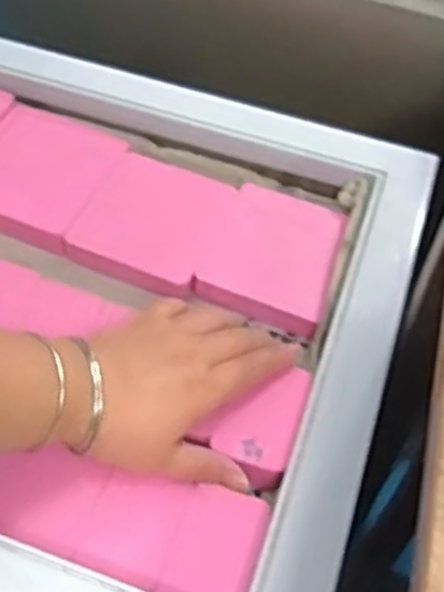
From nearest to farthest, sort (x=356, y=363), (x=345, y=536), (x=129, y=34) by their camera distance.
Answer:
(x=345, y=536) → (x=356, y=363) → (x=129, y=34)

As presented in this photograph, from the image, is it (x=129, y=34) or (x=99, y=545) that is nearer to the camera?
(x=99, y=545)

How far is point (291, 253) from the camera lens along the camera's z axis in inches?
21.39

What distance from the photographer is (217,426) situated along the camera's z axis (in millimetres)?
458

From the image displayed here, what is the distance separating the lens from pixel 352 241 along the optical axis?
0.536m

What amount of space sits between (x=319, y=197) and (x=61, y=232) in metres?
0.193

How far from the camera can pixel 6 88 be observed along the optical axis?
61.7cm

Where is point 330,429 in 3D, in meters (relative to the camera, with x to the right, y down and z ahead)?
(0.060, 0.074, 0.444)

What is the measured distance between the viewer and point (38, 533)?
419 millimetres

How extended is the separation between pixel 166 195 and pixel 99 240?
63 mm

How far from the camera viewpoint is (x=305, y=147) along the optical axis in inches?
23.14

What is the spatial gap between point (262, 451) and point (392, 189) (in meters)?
0.218

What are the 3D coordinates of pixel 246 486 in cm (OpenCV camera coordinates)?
(1.3, 10.5, 44.3)

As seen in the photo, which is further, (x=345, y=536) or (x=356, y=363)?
(x=356, y=363)

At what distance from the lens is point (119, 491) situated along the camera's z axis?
430mm

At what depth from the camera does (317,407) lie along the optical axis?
45.2 centimetres

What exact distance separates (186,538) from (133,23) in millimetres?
527

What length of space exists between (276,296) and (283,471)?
0.133 metres

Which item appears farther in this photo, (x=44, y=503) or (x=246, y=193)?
(x=246, y=193)

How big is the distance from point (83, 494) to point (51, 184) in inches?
9.43

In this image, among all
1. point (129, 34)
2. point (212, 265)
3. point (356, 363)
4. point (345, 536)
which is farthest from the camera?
point (129, 34)

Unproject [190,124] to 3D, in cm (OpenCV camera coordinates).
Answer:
(-2.4, -13.1, 59.7)

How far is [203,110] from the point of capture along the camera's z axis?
599mm
